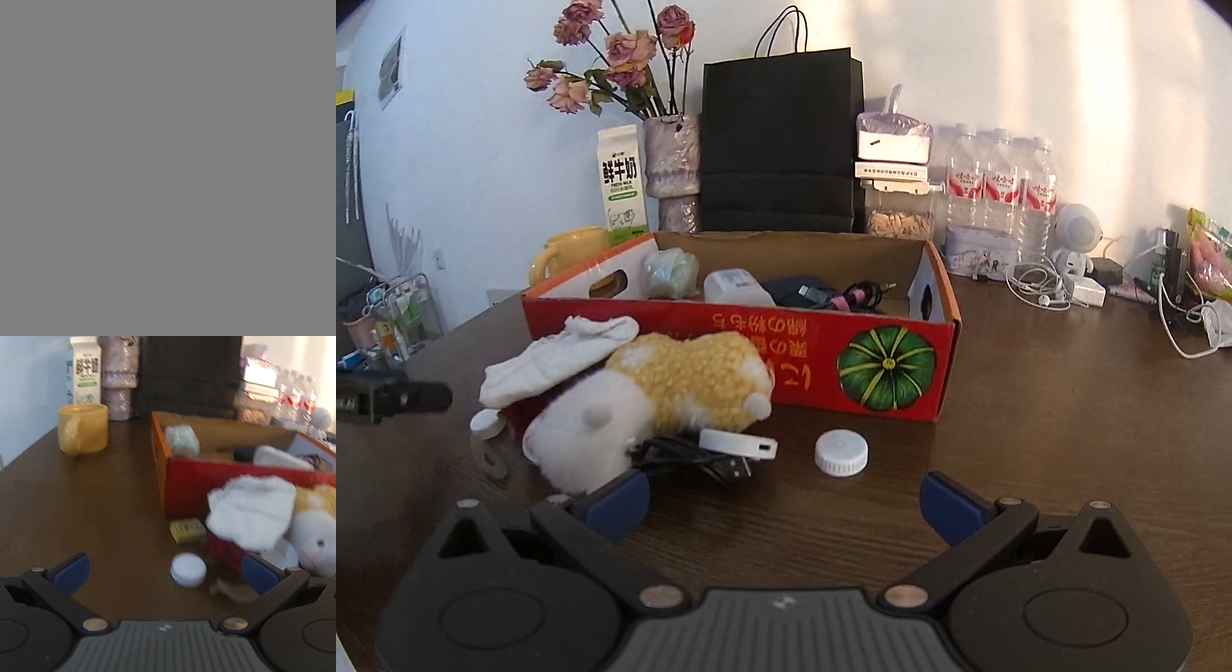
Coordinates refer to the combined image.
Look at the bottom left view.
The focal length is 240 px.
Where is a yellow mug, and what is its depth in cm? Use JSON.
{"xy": [82, 428], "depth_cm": 38.0}
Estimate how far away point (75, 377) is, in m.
0.496
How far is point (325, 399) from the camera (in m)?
0.687
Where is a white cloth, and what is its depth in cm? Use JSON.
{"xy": [250, 511], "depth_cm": 20.6}
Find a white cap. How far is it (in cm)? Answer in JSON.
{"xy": [188, 569], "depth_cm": 19.7}
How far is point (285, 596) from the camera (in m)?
0.070
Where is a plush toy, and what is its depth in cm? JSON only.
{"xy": [324, 535], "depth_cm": 17.8}
